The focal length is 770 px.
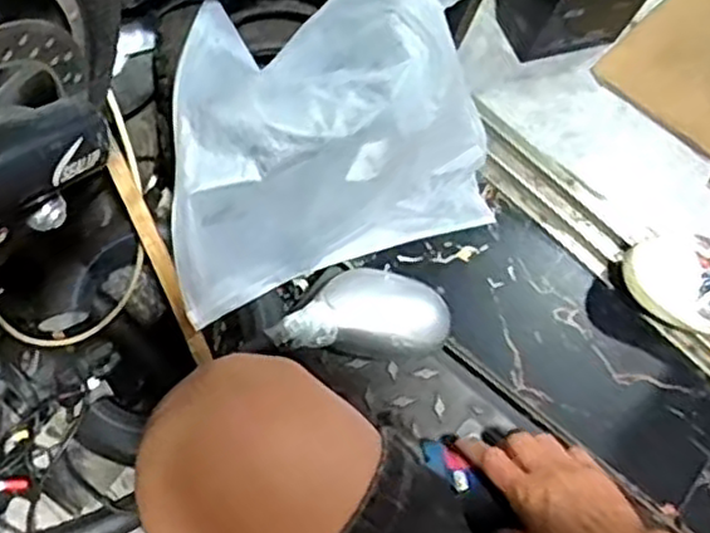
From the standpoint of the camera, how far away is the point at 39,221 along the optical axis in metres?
0.31

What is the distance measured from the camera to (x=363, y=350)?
2.526ft

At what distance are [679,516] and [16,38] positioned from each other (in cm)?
74.8

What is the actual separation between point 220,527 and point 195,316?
1.366ft

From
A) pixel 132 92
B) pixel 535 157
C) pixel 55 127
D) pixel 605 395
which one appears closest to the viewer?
pixel 55 127

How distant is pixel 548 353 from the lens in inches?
32.95

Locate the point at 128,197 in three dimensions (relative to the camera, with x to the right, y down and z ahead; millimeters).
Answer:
(-213, -64, 690)

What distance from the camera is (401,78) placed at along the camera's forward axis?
719 mm

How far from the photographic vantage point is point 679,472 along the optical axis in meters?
0.82

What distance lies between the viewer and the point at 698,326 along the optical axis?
0.85 meters

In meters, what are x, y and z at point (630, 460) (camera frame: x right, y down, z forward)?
(0.263, 0.191, 0.815)

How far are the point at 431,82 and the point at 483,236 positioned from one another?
21.1 centimetres

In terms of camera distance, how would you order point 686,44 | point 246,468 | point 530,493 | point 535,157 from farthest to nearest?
point 686,44 > point 535,157 > point 530,493 > point 246,468

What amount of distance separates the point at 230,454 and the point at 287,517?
1.35 inches

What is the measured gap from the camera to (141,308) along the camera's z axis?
30.05 inches

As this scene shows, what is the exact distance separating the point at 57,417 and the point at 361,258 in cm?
36.8

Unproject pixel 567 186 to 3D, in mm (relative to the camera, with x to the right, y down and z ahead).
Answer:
(234, -92, 924)

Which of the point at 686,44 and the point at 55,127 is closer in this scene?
the point at 55,127

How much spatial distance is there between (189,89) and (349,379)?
33.3cm

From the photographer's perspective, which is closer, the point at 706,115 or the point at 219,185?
the point at 219,185

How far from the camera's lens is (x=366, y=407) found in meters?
0.80

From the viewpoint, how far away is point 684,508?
80.6 centimetres

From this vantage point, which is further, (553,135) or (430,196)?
(553,135)
